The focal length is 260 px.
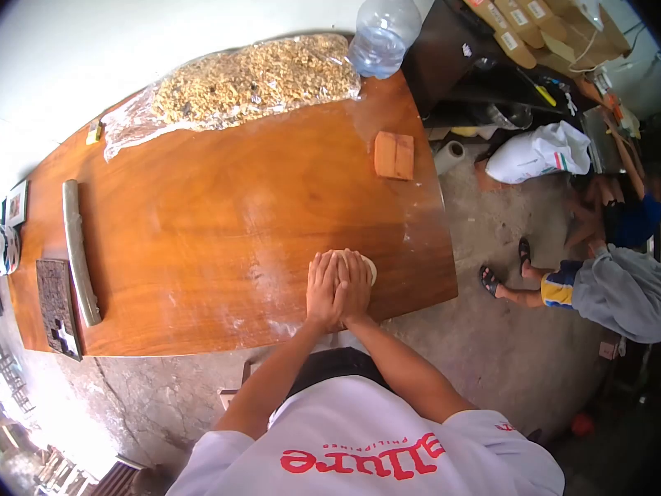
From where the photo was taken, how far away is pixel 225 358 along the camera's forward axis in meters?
1.416

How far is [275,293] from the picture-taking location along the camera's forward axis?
647mm

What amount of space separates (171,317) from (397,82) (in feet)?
3.235

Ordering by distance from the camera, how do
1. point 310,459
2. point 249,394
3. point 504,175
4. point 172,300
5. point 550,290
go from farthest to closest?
point 504,175
point 550,290
point 172,300
point 249,394
point 310,459

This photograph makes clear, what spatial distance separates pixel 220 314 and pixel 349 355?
36.3cm

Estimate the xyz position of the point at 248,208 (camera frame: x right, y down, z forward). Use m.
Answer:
(-0.215, -0.104, 0.645)

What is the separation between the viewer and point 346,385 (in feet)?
1.387

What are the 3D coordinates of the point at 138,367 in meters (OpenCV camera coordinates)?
(-1.476, 0.935, 1.383)

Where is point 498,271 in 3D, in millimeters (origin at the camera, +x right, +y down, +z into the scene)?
(1173, 163, 1490)

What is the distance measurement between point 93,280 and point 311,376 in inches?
31.52

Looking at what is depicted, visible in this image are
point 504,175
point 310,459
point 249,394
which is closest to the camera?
point 310,459

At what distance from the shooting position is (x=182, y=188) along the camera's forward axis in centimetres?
62.3

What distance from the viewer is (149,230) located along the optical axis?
24.24 inches

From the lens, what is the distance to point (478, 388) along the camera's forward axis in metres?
1.530

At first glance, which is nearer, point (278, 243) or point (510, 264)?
point (278, 243)

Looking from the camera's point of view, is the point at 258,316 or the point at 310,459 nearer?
the point at 310,459

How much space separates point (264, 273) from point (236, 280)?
0.083 meters

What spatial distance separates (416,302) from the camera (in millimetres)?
683

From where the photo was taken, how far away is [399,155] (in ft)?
2.117

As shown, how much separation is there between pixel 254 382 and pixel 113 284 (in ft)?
2.042

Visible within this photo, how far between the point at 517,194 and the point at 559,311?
121.0cm

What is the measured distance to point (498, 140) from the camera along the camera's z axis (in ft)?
4.400

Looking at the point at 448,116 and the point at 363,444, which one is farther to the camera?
the point at 448,116
